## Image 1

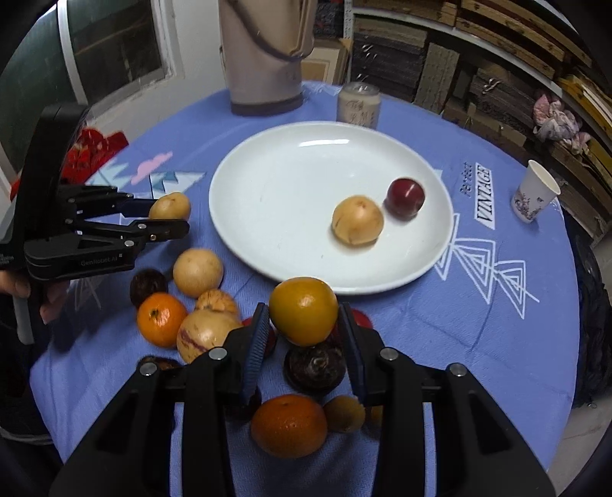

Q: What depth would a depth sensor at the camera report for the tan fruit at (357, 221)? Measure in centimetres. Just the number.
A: 18.9
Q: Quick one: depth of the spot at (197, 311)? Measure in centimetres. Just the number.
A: 12.8
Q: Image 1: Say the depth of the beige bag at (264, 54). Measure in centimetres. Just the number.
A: 29.0
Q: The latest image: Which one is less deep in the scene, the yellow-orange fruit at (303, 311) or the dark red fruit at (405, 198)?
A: yellow-orange fruit
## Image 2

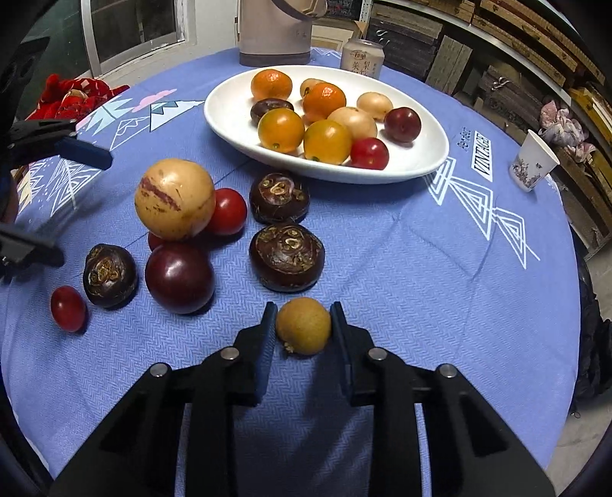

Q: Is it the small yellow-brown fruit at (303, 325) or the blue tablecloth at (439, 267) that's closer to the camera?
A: small yellow-brown fruit
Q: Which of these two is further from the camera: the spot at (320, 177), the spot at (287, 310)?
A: spot at (320, 177)
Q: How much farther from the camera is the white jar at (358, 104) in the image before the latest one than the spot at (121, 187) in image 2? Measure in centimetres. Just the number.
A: 10.0
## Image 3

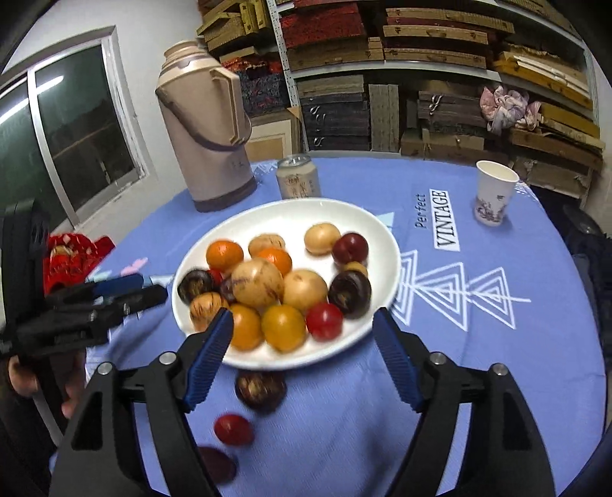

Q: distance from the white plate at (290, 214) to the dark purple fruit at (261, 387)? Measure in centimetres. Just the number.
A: 24.8
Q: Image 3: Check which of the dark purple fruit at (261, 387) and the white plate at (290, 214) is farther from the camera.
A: white plate
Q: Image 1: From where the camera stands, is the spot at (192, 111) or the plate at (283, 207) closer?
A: plate at (283, 207)
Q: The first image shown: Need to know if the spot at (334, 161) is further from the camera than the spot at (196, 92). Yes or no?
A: no
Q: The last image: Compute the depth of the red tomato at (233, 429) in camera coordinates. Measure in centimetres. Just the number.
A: 12.7
